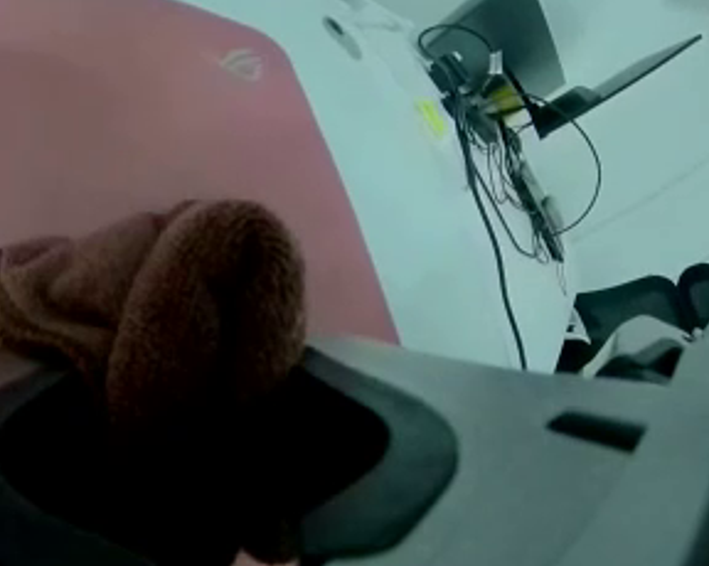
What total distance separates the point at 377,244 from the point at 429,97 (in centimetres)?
32.6

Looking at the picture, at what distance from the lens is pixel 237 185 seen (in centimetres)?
17.5

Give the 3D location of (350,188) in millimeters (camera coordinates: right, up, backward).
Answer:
(0, 66, -269)

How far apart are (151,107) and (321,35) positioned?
27.4cm

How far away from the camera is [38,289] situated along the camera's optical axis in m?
0.079

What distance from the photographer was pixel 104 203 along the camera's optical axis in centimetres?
11.4

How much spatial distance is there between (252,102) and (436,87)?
1.297 ft

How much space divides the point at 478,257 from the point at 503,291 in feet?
0.160

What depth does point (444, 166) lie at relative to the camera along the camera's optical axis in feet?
1.589

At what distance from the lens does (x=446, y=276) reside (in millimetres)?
361

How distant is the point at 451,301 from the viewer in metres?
0.353

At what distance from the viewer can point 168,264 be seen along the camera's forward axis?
66 millimetres

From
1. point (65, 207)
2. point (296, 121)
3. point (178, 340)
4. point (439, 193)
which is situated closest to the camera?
point (178, 340)

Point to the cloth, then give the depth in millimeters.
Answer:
[183, 286], 68 millimeters

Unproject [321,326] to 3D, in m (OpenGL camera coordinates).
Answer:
(-0.016, -0.022, -0.199)

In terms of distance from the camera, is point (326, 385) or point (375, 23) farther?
point (375, 23)

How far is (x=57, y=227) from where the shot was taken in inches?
3.85
